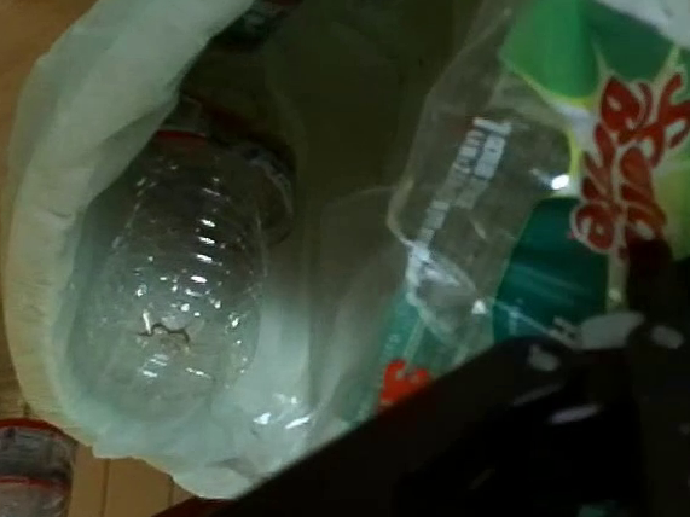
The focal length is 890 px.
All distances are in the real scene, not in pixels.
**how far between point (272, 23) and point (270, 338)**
They're about 14.1 centimeters apart.

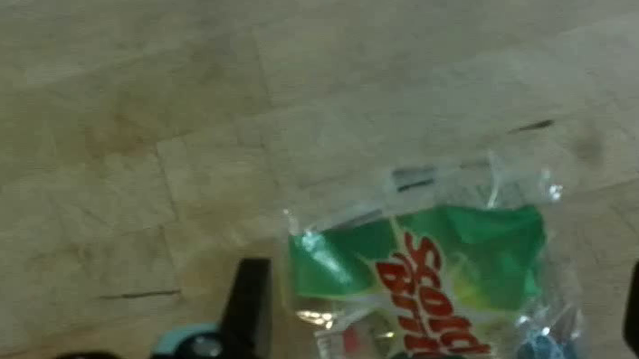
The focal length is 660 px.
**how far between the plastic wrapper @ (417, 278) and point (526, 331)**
They're about 3.3 centimeters apart.

